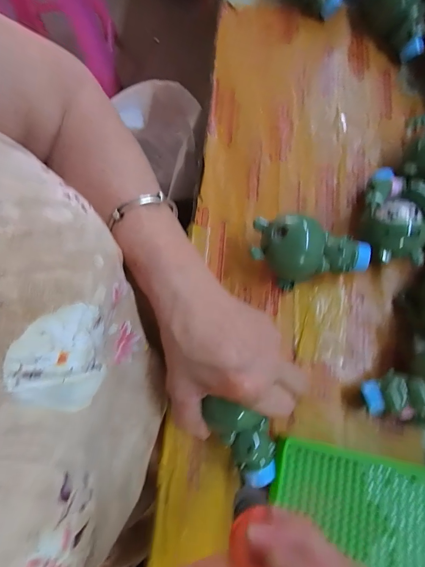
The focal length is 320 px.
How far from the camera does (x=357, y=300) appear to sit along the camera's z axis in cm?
31.5

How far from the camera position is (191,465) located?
0.902 feet

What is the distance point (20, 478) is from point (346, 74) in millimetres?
499

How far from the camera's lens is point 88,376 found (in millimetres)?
181

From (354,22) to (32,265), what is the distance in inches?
19.40

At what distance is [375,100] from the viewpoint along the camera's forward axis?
14.82 inches

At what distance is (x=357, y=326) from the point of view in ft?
1.023

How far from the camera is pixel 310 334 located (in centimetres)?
30.2

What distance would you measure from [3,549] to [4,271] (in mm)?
114

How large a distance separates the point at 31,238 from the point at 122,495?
0.188 metres

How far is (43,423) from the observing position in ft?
0.500

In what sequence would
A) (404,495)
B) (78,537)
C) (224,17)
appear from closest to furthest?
(78,537), (404,495), (224,17)

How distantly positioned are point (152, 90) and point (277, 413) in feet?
1.941

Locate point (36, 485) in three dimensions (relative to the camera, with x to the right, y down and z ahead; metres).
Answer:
(-0.079, 0.091, 0.142)

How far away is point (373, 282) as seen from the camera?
1.021ft

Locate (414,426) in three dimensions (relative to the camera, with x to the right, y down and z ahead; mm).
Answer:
(179, 127, 279)

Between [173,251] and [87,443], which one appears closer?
[87,443]

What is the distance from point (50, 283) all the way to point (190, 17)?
5.598 feet

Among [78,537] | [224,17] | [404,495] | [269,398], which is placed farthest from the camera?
[224,17]

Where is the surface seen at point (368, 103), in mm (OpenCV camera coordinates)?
(187, -216, 378)

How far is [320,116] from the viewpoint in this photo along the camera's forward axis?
37.2 cm

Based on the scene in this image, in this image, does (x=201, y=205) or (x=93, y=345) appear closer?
(x=93, y=345)

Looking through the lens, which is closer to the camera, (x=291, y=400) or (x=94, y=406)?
(x=94, y=406)
